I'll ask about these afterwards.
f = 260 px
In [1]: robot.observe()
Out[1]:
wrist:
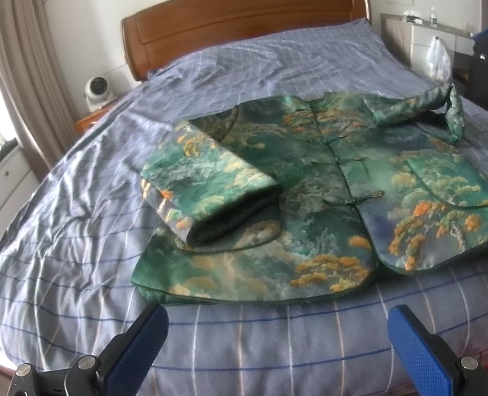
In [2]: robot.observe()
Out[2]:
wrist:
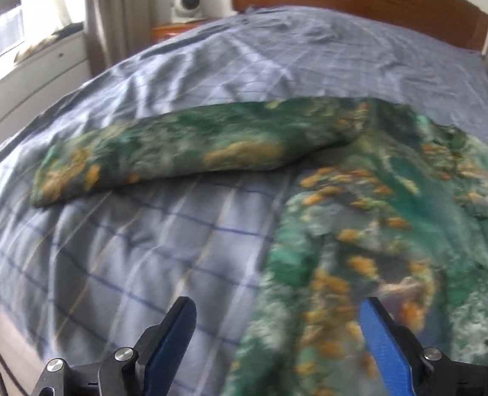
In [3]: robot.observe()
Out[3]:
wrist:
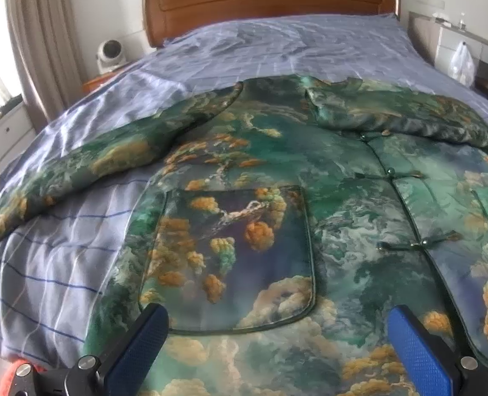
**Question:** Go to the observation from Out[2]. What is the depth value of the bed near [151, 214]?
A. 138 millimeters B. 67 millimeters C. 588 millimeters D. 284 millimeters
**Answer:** D

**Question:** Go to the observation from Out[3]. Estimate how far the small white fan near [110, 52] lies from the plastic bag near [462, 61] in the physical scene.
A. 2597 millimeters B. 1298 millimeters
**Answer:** A

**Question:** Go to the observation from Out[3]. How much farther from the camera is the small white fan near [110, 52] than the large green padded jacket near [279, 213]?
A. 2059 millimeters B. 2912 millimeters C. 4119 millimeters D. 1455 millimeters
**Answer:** D

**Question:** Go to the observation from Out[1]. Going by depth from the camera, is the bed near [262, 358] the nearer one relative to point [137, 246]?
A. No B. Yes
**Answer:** B

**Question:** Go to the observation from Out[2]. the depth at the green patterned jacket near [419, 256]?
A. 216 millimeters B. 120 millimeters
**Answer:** A

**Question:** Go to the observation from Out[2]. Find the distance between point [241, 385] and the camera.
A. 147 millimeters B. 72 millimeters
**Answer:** A

